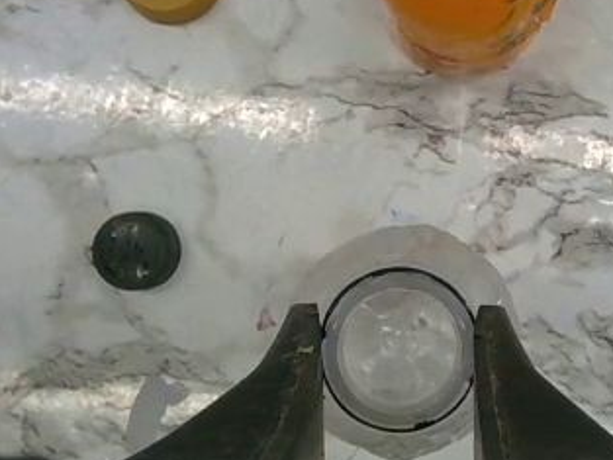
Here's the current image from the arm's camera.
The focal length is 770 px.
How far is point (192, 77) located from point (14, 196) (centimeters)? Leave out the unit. 8.2
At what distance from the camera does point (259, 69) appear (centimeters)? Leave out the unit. 30.2
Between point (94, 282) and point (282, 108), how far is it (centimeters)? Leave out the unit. 9.8
